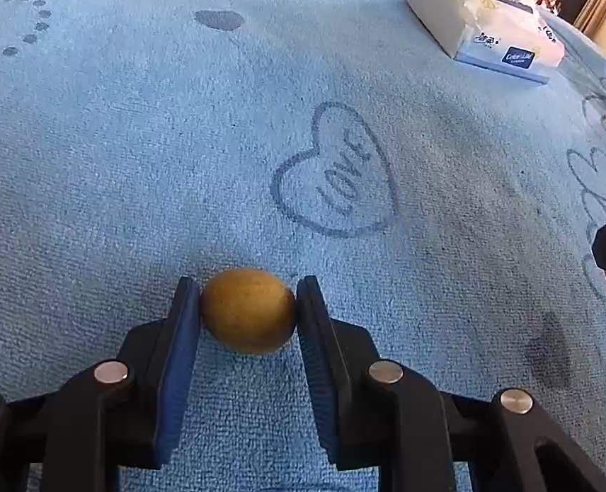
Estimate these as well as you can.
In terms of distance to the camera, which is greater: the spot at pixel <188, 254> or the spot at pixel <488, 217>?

The spot at pixel <488, 217>.

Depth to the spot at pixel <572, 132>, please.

28.8 centimetres.

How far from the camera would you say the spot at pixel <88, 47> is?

17.9 centimetres.

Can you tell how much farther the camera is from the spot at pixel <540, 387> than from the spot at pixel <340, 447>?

8.4 centimetres.

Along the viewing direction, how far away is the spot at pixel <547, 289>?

18.8 centimetres.

